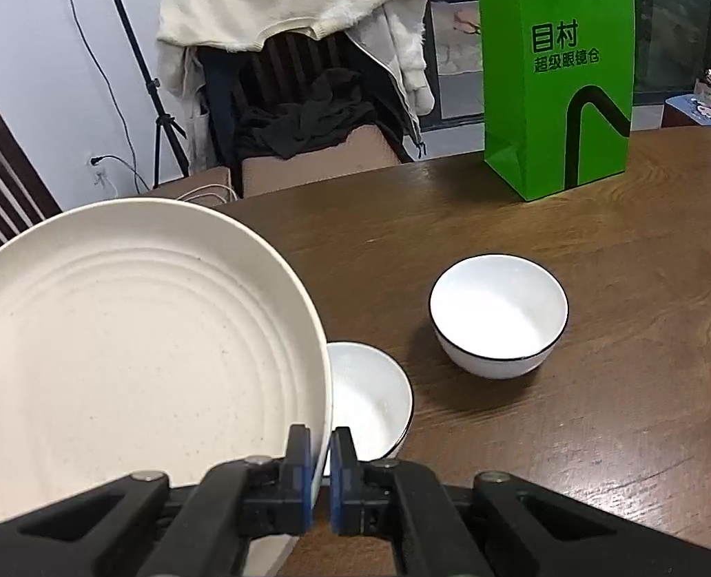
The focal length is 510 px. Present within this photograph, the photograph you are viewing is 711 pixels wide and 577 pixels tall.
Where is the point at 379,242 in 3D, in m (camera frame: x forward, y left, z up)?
(0.573, -0.027, 0.051)

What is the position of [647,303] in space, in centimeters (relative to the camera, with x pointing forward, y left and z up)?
(45.8, -29.6, -1.1)

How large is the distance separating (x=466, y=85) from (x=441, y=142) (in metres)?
0.637

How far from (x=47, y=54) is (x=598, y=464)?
1670 millimetres

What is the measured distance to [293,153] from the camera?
1220 millimetres

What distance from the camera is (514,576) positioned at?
6.4 centimetres

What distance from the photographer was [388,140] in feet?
4.194

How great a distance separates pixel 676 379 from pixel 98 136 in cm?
175.7

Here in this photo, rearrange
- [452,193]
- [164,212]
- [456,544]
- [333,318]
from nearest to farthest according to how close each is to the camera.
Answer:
[456,544] < [164,212] < [333,318] < [452,193]

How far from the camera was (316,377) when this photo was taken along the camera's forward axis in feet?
0.528

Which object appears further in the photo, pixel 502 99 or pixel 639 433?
pixel 502 99

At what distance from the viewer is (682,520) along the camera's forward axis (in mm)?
308

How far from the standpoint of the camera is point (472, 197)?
60.7 cm

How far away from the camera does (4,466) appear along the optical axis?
16.1 centimetres

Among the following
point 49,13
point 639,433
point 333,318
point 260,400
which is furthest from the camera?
point 49,13

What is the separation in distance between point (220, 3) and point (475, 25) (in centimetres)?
237.0

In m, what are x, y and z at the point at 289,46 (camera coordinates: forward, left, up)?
(1.198, 0.159, 0.619)

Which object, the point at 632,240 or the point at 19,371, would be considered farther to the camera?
the point at 632,240

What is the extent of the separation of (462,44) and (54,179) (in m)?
2.409

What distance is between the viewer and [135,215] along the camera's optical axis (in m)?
0.197

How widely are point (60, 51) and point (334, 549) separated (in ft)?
5.478

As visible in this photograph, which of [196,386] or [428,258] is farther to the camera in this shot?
[428,258]

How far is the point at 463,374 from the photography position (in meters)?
0.437
